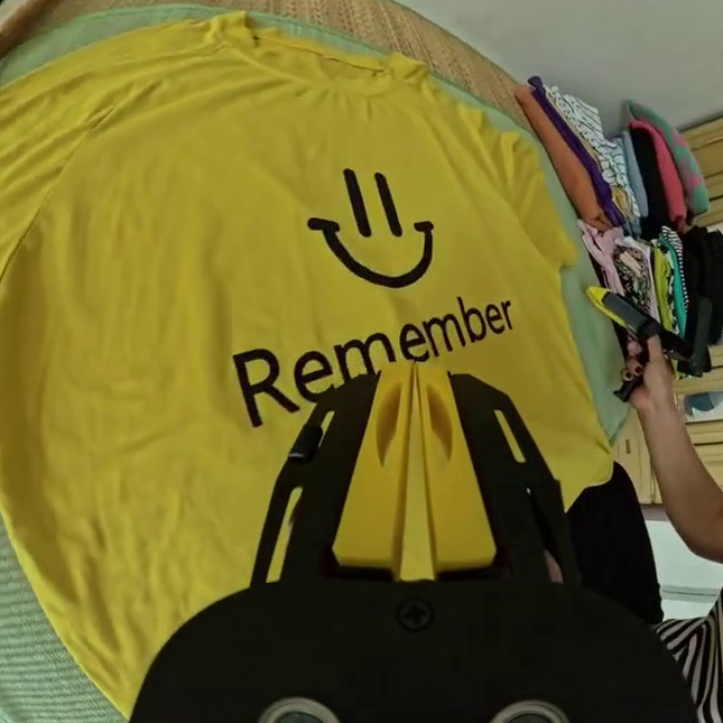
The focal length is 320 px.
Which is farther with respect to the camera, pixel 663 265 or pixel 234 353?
pixel 663 265

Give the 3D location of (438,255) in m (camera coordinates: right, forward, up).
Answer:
(0.109, 0.439, 0.157)

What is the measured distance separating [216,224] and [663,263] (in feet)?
4.06

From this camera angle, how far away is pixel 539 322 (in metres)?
0.54

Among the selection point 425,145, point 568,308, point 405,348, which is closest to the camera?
point 405,348

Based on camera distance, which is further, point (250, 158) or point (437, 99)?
point (437, 99)

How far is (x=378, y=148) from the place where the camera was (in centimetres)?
42.0

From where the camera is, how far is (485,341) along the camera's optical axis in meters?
0.45

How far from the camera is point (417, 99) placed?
49.3cm

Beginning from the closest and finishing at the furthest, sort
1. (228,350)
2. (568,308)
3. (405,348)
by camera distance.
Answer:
(228,350)
(405,348)
(568,308)

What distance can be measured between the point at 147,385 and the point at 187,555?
0.14 m

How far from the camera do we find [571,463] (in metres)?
0.50

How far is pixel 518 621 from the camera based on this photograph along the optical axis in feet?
0.13

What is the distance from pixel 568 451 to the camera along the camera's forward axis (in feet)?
1.64

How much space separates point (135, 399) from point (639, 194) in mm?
1959

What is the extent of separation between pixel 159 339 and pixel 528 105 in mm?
1324

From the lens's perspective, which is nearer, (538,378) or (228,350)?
(228,350)

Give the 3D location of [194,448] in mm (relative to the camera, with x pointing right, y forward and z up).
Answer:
(-142, 242, -70)

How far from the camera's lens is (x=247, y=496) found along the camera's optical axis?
0.25 m

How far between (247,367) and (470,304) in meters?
0.33

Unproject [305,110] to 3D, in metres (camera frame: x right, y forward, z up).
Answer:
(-0.093, 0.363, 0.348)

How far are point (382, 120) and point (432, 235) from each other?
0.23 meters

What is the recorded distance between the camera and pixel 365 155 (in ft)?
1.32
